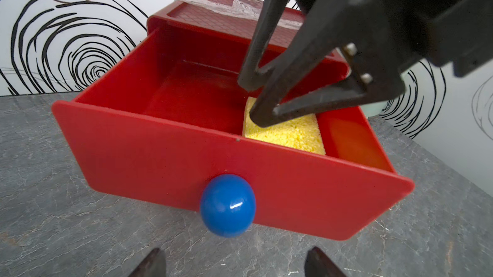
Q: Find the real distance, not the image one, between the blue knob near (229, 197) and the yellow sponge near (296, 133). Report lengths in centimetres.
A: 9.1 centimetres
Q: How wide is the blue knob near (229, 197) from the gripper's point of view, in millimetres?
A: 29 millimetres
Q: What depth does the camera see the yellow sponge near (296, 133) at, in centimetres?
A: 17.3 centimetres
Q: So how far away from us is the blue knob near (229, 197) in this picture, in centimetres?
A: 10.6 centimetres
